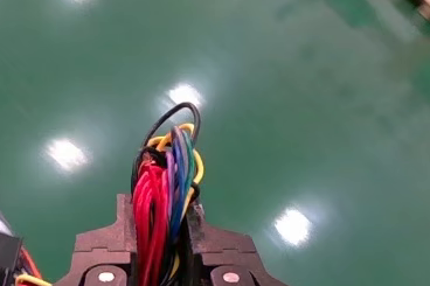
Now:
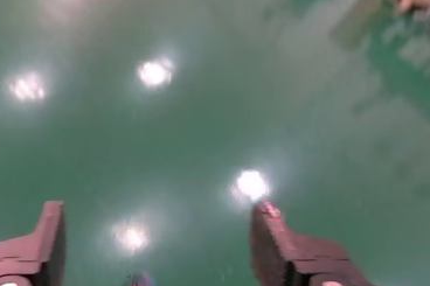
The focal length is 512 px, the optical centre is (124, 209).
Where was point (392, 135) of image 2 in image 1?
[311, 38]
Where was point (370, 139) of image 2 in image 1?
[291, 42]
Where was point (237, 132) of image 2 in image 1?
[160, 40]
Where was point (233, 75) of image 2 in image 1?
out of view
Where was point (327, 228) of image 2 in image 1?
[251, 128]
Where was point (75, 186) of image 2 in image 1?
out of view
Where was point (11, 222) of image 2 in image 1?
out of view
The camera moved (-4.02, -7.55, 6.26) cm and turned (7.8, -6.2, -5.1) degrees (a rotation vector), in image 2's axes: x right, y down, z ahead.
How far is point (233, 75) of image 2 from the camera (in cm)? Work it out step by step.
Same point in image 1: out of view, so can't triangulate
Depth: about 270.6 cm
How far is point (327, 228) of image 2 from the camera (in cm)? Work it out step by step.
Same point in image 1: (251, 128)
Lens distortion: small
With the camera's turn undone = (251, 128) rotated by (-7.8, 6.2, 5.1) degrees = (314, 211)
Disparity in y = 211 - 228 = -17 px
Pixels from centre = 211 - 209 = 2 px
Depth = (focal length * move down - pixels from centre * move ahead) / disparity = (512 * (-7.55) - 2 * 6.26) / (-17) = (-3865.6 - 12.52) / (-17) = -3878.12 / (-17) = 228.1 cm
